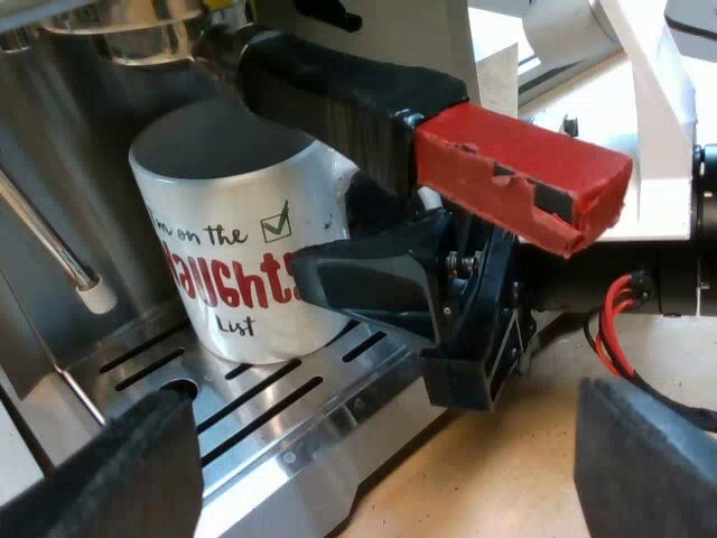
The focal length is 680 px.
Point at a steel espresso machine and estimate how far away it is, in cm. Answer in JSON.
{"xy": [98, 335], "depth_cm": 32.6}
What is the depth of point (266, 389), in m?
0.30
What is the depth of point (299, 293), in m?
0.28
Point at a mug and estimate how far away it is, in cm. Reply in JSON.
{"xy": [240, 189], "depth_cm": 24.7}
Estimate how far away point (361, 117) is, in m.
0.17
